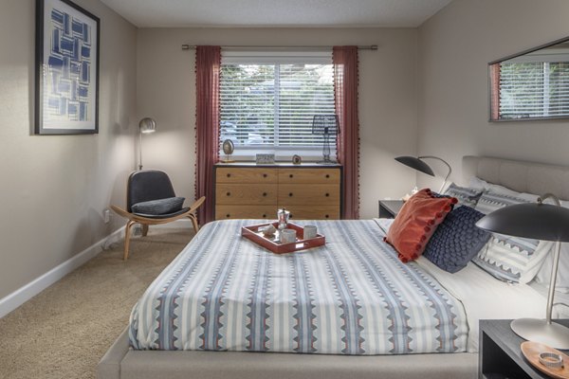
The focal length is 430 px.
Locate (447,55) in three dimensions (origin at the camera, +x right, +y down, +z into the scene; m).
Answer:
(1.63, -1.35, 4.28)

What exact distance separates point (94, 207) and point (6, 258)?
4.47ft

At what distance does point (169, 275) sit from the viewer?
202 cm

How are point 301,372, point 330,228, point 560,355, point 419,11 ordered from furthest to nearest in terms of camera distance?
1. point 419,11
2. point 330,228
3. point 301,372
4. point 560,355

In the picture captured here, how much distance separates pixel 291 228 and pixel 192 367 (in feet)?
4.85

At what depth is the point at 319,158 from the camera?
17.5 ft

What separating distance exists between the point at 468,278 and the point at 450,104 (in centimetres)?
264

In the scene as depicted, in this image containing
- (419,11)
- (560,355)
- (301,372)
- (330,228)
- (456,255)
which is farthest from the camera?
(419,11)

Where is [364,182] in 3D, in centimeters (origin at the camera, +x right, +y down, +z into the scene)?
(100, -9, 533)

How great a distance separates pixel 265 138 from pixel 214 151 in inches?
26.1

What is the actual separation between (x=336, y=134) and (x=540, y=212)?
396 centimetres

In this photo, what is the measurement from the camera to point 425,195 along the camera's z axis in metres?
2.61

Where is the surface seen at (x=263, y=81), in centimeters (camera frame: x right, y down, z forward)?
(-27, -134, 532)

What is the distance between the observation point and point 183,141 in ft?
17.5

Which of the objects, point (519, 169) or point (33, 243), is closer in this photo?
point (519, 169)

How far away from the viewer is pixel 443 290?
6.12ft

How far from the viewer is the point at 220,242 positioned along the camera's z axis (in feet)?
8.85

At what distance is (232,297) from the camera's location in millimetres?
1764

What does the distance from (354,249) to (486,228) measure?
124 cm

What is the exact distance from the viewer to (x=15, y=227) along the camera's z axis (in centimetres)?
298

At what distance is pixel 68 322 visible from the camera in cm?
273

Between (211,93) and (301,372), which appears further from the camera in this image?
(211,93)

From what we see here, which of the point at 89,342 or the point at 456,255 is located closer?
the point at 456,255
